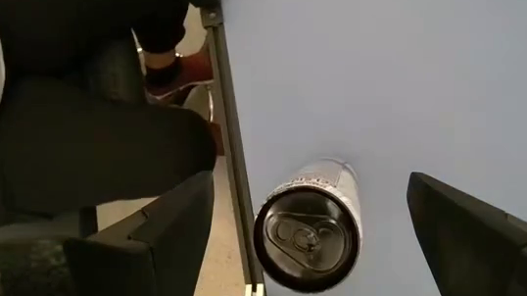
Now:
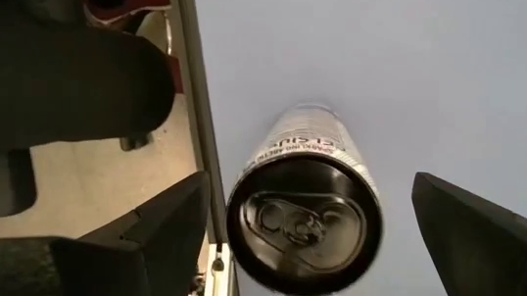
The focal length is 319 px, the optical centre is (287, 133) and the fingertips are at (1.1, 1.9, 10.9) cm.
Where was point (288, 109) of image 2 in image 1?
[307, 162]
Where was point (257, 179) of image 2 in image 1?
[274, 204]
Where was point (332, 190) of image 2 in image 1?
[325, 213]
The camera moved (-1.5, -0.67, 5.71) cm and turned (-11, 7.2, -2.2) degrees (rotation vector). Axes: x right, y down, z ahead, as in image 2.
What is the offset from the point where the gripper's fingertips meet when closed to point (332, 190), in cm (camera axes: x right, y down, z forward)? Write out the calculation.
Same point in image 1: (325, 213)
Lens distortion: small
Without the rotation = (325, 213) rotated by (11, -7.2, 2.2) degrees = (282, 150)
Parallax in x = 282 − 332 = -50 px
Pixels from centre = 282 − 287 = -5 px
Depth = (focal length × move right − pixels from centre × move ahead) ÷ parallax = (319 × (-1.5) − (-5) × 5.71) ÷ (-50) = (-478.5 − (-28.55)) ÷ (-50) = -449.95 ÷ (-50) = 9.0 cm
Right of the camera = (x − centre x) × depth ÷ focal length = (332 − 287) × 9.0 ÷ 319 = 1.3 cm
Down from the camera = (y − centre y) × depth ÷ focal length = (190 − 133) × 9.0 ÷ 319 = 1.6 cm
Offset = (right, down, depth) − fingertips = (1.3, 1.6, 9.0) − (1.1, 1.9, 10.9) = (0.2, -0.3, -1.9) cm
Is that point where the fingertips would close? yes
